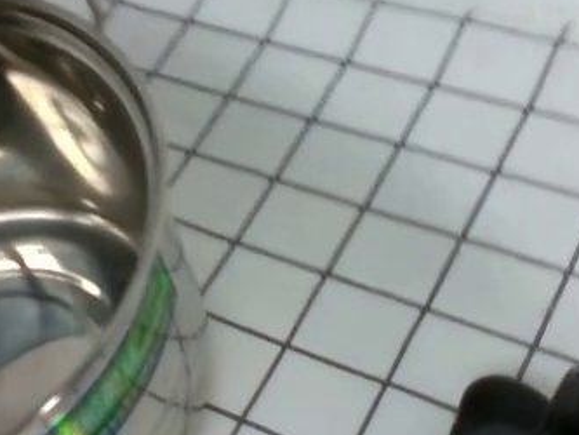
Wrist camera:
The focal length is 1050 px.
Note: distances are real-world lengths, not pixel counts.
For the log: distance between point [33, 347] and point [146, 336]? The distance is about 137 millimetres.
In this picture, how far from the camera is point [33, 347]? It's 479 millimetres away.
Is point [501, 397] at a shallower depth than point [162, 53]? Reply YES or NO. YES
